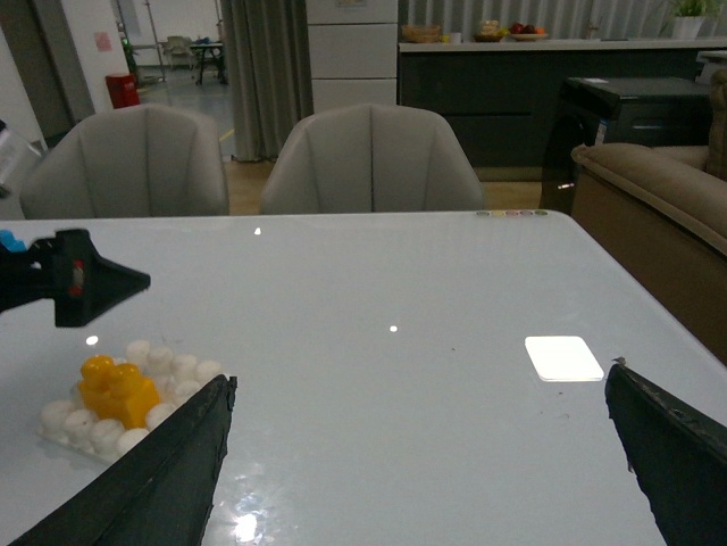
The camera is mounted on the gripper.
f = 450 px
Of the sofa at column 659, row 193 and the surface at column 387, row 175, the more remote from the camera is the sofa at column 659, row 193.
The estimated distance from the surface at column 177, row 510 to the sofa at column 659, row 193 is 1.499 m.
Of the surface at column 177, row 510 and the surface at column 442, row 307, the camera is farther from the surface at column 442, row 307.
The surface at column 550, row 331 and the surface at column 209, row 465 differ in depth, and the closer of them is the surface at column 209, row 465.
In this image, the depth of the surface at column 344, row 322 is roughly 0.586 m.
